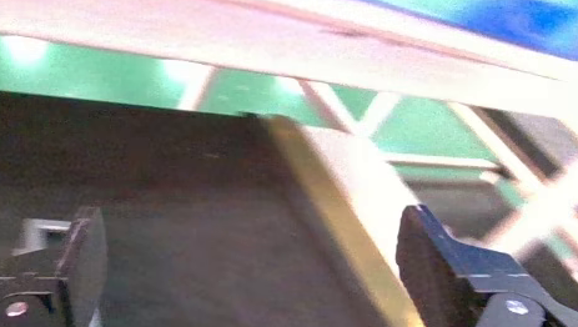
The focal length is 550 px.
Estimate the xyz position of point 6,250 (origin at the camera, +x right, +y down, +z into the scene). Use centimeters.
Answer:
(-14.7, 4.5, 26.5)

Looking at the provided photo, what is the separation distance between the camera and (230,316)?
31.4cm

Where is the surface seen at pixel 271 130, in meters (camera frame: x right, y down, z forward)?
(-0.017, -0.028, 0.479)

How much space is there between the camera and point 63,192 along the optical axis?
31.0 centimetres

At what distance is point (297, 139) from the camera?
0.488 metres

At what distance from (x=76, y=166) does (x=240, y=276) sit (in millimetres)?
125

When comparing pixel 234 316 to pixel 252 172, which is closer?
pixel 234 316

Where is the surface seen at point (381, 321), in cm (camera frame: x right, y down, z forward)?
(6.3, 10.9, 37.9)

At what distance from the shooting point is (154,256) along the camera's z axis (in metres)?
0.315

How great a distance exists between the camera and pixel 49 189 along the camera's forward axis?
0.307m

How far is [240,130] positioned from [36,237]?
0.212m

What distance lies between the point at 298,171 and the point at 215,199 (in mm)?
97

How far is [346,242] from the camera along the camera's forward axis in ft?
1.378

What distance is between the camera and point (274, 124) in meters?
0.488

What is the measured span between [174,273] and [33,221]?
0.282 ft

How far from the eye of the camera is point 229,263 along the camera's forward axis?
343mm

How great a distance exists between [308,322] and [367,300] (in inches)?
2.40

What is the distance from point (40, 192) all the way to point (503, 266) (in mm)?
257

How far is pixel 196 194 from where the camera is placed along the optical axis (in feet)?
1.222
